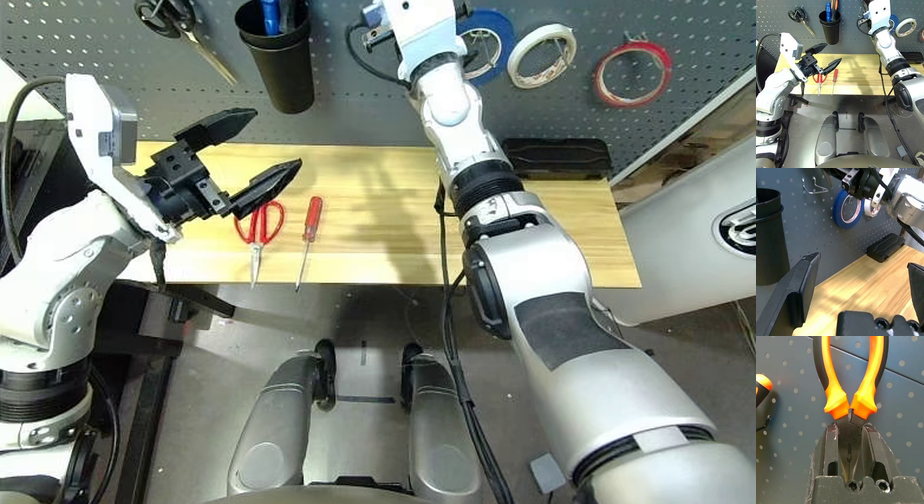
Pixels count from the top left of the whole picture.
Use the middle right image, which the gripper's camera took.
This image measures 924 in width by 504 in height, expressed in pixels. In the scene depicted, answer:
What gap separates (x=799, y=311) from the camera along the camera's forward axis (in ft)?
0.281

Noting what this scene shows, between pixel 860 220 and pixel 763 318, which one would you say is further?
pixel 860 220

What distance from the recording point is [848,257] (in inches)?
21.73

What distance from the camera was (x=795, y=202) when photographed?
320mm

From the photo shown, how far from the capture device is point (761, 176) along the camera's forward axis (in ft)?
0.848

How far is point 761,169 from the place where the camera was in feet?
0.834

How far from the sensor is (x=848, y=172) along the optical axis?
247 mm

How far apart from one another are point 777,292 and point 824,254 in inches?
14.64

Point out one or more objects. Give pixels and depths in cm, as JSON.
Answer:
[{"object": "blue tape roll", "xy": [840, 209], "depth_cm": 39.8}]

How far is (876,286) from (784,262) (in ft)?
1.134

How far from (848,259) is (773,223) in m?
0.385

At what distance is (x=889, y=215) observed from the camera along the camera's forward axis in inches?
25.95

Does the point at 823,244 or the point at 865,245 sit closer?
the point at 823,244

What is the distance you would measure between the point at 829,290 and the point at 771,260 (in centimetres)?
30.3

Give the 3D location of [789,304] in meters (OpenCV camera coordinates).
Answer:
(-0.025, 0.026, 0.080)

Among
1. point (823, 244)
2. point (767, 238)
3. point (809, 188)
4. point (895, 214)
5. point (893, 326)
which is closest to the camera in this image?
point (893, 326)

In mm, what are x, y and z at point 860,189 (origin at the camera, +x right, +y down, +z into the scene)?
(33, -102, 257)

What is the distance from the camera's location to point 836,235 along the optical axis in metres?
0.452
